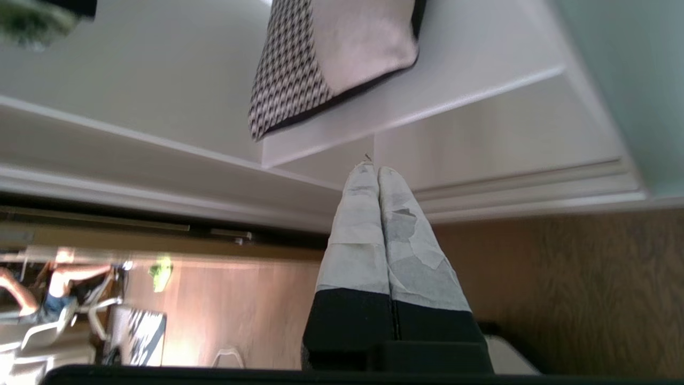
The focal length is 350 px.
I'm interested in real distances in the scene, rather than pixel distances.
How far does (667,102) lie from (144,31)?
33.53 inches

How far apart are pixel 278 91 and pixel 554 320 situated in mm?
840

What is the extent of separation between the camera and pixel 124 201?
735 millimetres

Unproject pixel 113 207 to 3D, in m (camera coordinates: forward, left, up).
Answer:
(0.794, 0.535, -0.032)

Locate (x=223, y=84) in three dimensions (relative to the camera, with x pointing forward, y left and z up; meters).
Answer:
(0.823, 0.288, 0.261)

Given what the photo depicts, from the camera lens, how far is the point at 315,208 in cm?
104.1

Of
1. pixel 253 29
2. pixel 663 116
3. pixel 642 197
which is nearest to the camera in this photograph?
pixel 663 116

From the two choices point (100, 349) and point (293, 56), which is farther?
point (100, 349)

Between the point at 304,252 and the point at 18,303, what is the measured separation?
131.00 inches

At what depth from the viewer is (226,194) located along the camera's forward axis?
83.0 cm

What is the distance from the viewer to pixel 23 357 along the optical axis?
2982mm

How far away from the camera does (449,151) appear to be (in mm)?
1024

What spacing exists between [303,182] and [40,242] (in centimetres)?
60.2

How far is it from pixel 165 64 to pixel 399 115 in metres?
0.511

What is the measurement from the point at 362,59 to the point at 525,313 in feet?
2.531

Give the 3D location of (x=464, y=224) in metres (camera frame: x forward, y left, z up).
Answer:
(1.046, -0.365, -0.094)

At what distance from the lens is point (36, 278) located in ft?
9.991

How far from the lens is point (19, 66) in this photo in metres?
0.559

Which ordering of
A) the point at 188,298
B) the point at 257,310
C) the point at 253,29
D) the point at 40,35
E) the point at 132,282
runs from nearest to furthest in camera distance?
1. the point at 40,35
2. the point at 253,29
3. the point at 257,310
4. the point at 188,298
5. the point at 132,282

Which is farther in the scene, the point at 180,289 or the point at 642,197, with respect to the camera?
the point at 180,289

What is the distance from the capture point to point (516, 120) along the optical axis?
0.890 m

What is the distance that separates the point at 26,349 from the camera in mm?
3003

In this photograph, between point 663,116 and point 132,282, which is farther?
point 132,282
